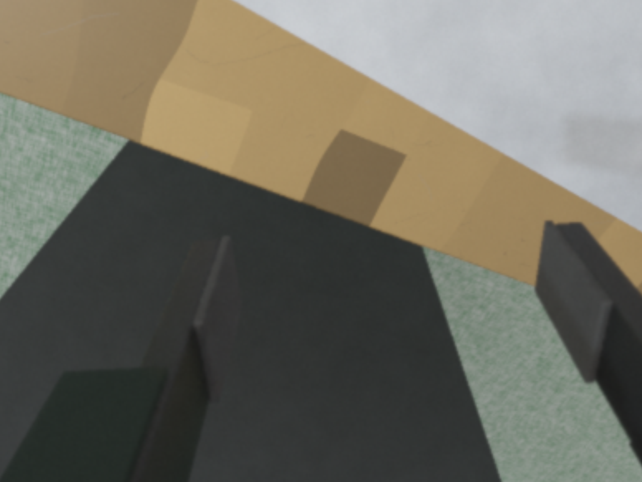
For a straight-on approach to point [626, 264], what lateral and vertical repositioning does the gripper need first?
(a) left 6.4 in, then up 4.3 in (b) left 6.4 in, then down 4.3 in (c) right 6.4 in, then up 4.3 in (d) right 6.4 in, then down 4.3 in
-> d
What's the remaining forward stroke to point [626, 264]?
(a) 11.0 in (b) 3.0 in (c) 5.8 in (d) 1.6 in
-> c
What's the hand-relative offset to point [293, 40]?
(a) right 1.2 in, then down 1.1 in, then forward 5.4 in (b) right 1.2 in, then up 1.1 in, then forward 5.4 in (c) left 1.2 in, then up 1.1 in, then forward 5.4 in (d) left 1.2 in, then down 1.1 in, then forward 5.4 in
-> c
